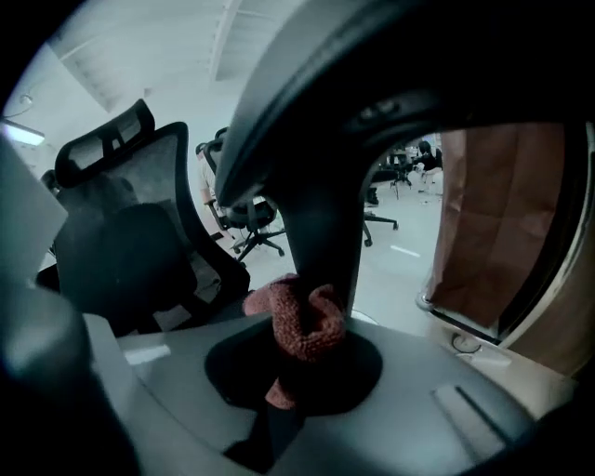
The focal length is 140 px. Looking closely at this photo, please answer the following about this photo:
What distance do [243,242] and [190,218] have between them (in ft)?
4.175

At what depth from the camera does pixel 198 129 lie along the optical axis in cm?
155.6

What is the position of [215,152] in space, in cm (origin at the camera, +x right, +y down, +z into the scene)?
(-56.0, -57.6, 79.2)

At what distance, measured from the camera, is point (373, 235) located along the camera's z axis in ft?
3.839

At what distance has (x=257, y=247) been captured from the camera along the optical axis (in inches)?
58.60

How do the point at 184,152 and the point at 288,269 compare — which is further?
the point at 288,269

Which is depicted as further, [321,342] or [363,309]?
[363,309]

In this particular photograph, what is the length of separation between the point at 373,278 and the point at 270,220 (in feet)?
2.893

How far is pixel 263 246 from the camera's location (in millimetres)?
1480

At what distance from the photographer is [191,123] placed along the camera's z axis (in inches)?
57.88

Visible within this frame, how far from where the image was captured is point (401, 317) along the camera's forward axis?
0.495 meters

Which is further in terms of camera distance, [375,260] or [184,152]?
[375,260]

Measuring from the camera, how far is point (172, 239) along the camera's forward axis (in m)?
0.225

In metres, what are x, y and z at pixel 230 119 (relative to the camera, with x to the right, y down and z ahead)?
(-1.073, -1.879, 1.717)

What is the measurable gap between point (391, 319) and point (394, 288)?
193mm

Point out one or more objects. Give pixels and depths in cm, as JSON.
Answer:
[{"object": "cloth", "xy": [299, 326], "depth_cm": 7.4}]

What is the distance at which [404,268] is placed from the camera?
0.742 m

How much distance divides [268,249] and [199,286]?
1.148 m
